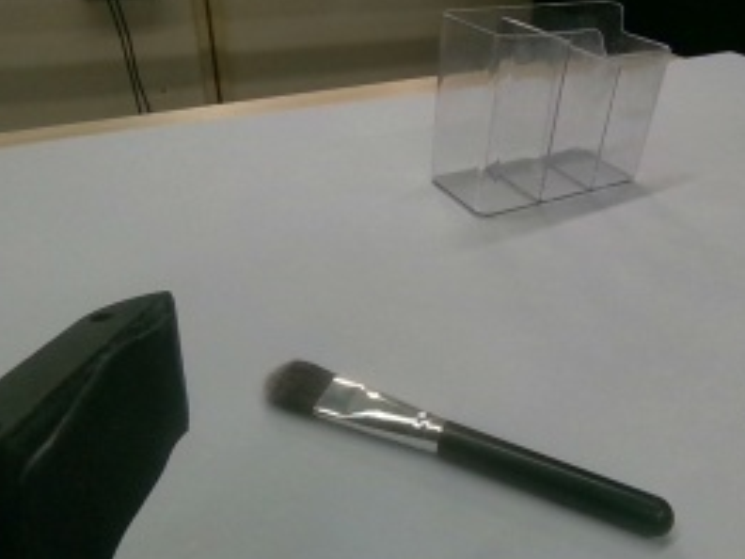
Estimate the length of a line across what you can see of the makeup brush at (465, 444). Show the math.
True size: about 14.7 cm
Edges: (269, 376), (671, 517)
Size in pixels = sqrt((671 - 269)^2 + (517 - 376)^2) = 426 px
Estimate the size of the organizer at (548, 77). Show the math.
True size: about 13.2 cm
Edges: (435, 113), (654, 101)
Size in pixels = sqrt((654 - 435)^2 + (113 - 101)^2) = 219 px
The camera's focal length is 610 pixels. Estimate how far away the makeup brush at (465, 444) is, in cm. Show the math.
Depth = focal length * true size / size in pixels = 610 * 14.7 / 426 = 21.0 cm
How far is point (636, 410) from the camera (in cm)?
23.2
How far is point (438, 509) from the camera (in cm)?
19.3
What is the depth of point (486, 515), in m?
0.192
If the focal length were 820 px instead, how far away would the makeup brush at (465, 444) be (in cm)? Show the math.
Depth = focal length * true size / size in pixels = 820 * 14.7 / 426 = 28.3 cm
